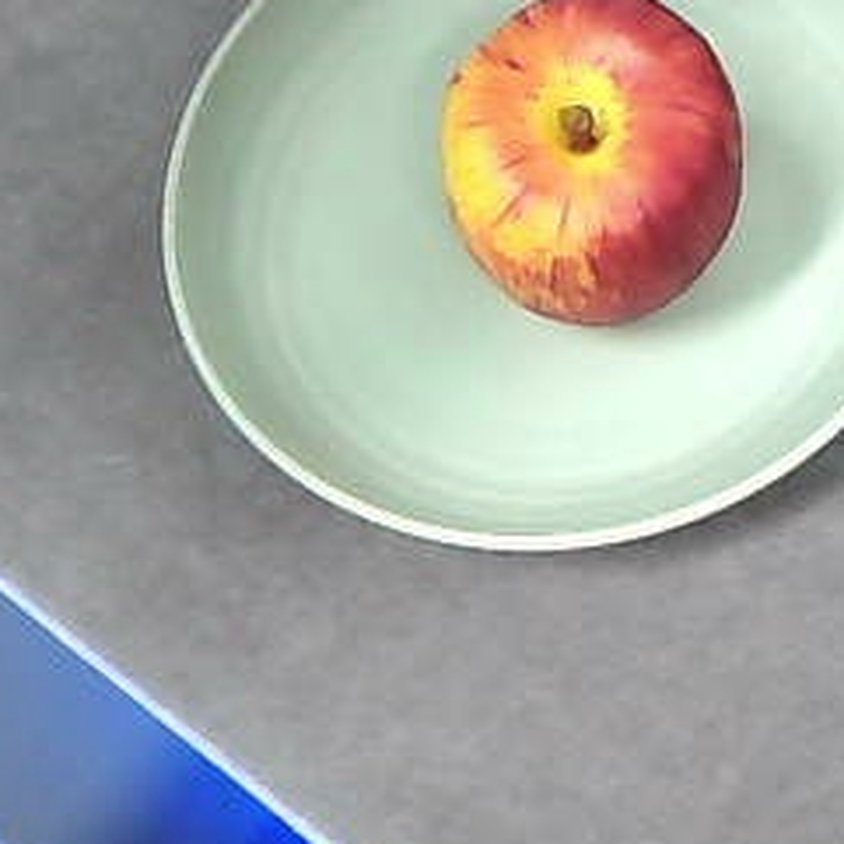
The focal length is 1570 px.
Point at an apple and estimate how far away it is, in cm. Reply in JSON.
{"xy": [590, 127], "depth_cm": 35.5}
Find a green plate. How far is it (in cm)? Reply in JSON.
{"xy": [467, 418], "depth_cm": 40.3}
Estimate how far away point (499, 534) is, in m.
0.38
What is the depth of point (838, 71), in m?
0.41
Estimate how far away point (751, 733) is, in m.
0.37
